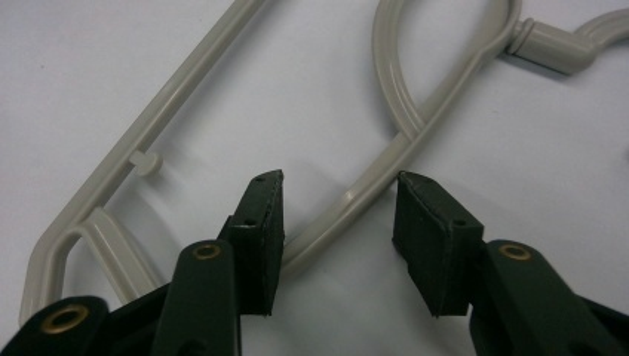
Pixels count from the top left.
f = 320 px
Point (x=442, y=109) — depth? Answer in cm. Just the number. 11.8
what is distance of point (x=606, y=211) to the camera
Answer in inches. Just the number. 4.1
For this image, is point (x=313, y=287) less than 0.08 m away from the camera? nope
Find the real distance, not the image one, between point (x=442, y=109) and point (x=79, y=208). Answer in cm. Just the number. 13.4
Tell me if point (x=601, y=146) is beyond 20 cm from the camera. nope
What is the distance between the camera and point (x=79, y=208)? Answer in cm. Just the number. 11.0
